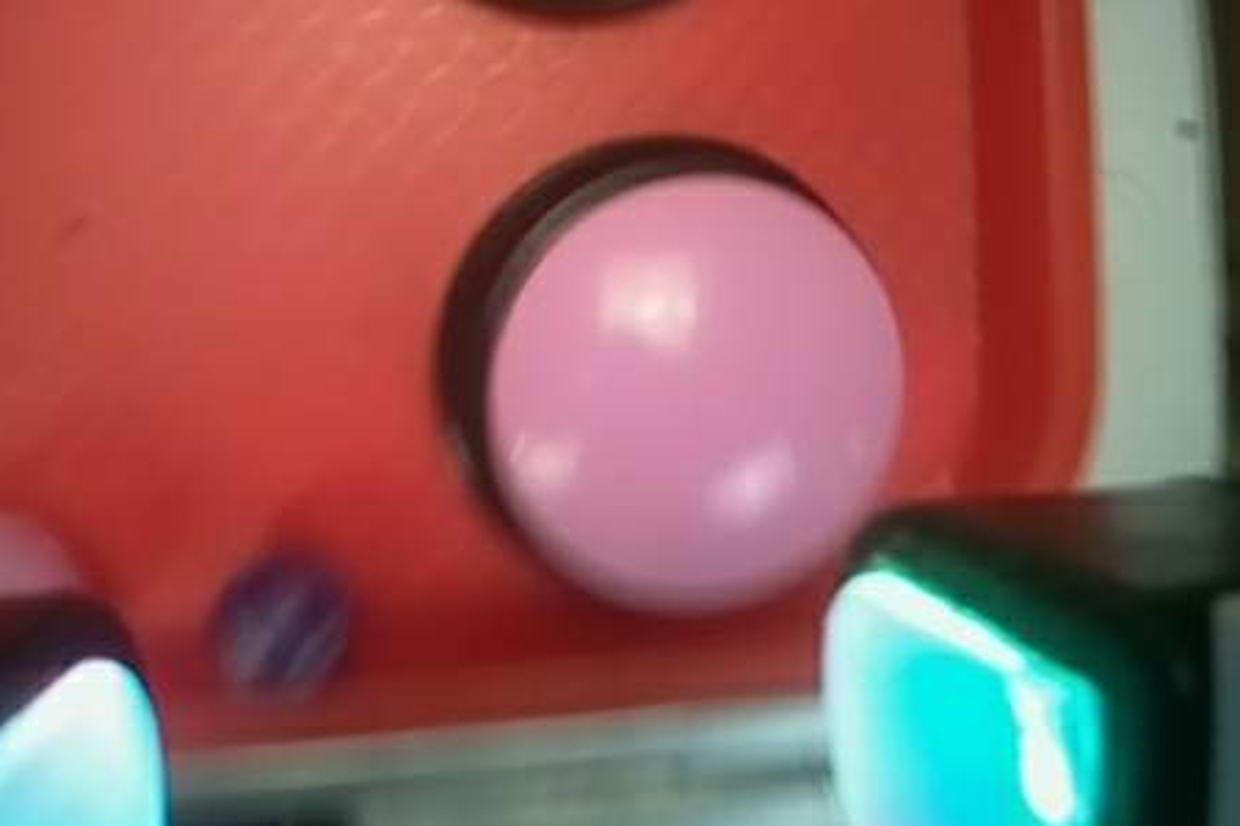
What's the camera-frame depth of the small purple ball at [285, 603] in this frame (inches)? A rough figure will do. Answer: About 6 inches.
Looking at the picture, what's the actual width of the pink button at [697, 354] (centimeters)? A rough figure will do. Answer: About 7 centimeters.
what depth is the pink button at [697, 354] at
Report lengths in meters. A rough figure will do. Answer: About 0.14 meters.
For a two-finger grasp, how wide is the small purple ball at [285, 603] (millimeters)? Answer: About 24 millimeters.
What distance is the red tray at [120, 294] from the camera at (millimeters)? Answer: About 172 millimeters.
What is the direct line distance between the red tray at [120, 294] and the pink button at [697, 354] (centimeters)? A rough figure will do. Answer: About 11 centimeters.
